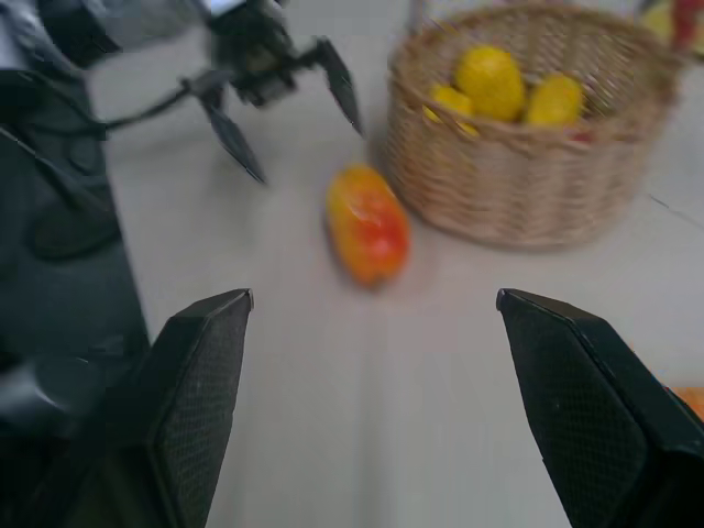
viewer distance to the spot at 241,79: 33 centimeters
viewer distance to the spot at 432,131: 30 centimeters
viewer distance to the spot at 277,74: 33 centimeters
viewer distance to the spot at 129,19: 31 centimeters
